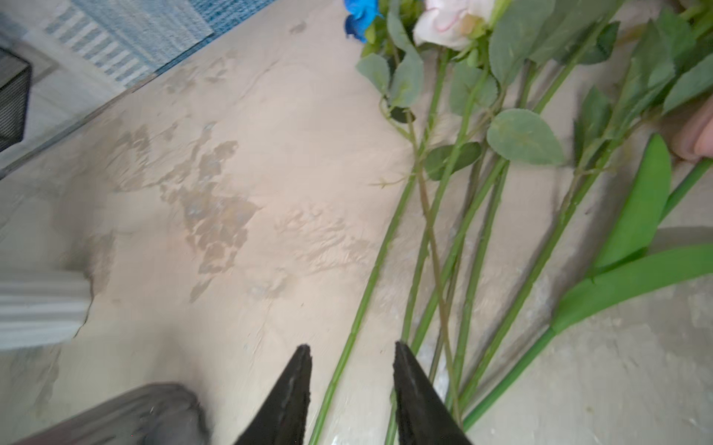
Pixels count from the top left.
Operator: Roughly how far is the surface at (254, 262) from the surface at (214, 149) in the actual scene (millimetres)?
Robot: Approx. 153 millimetres.
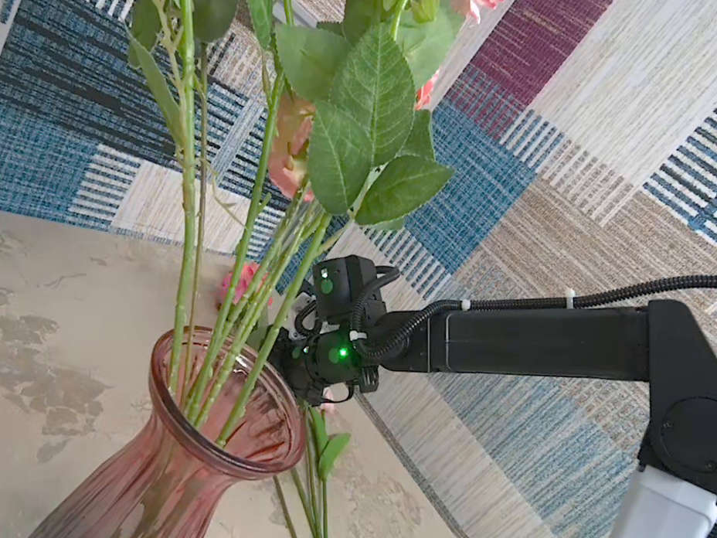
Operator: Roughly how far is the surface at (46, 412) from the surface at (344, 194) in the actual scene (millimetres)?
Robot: Approx. 365 millimetres.
